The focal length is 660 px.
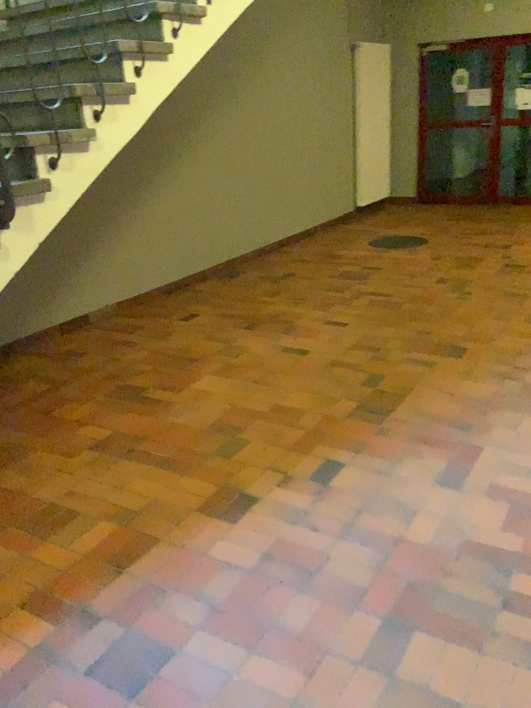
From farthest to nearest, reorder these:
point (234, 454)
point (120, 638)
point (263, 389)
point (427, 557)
1. point (263, 389)
2. point (234, 454)
3. point (427, 557)
4. point (120, 638)

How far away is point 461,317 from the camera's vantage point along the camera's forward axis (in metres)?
4.71

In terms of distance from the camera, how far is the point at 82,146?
2715 millimetres

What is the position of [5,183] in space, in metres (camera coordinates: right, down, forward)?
(-1.02, -0.66, 2.61)

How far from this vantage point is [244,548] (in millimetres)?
2473

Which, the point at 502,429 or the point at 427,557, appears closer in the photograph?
the point at 427,557

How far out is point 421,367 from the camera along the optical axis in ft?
13.0

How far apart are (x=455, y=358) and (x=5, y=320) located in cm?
302

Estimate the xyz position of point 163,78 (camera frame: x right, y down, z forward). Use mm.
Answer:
(-478, -1292, 3124)

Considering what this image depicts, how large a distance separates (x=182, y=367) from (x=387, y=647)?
2.55 metres

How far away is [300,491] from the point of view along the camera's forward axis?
2.81m

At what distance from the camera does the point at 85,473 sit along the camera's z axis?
3058mm

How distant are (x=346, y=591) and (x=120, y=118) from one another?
7.06ft

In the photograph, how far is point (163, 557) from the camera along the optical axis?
2.45 meters

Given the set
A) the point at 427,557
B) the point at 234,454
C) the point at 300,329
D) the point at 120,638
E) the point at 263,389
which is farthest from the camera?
the point at 300,329

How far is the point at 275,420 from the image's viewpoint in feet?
11.3

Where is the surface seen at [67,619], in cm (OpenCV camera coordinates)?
(-65, 87, 217)

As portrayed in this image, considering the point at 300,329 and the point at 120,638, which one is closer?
the point at 120,638

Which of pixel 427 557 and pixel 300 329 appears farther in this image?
pixel 300 329

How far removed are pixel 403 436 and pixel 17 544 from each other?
178cm

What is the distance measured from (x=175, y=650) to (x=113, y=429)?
1.62 meters

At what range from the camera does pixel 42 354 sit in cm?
461

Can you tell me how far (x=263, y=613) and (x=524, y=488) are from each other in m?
1.25
